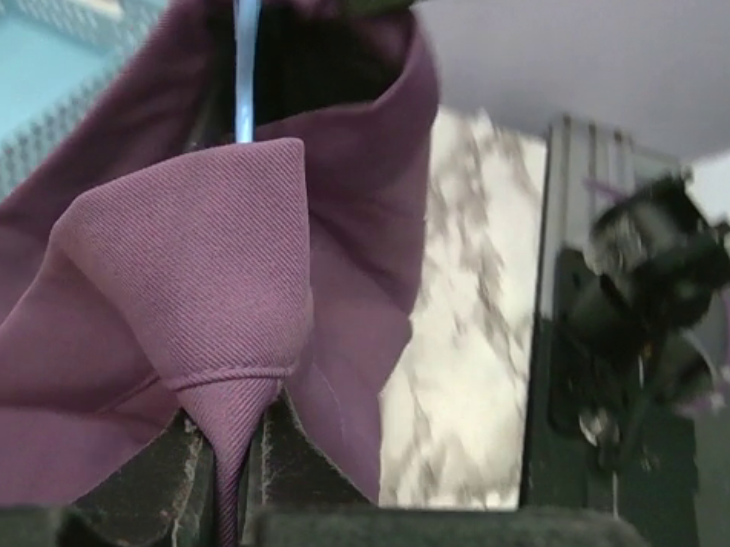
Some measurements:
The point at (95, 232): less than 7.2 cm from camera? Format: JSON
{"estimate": false}
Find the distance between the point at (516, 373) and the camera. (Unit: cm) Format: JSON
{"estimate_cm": 53.7}
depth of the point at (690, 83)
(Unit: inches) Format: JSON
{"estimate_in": 29.1}
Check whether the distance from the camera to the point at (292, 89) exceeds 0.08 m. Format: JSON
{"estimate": true}
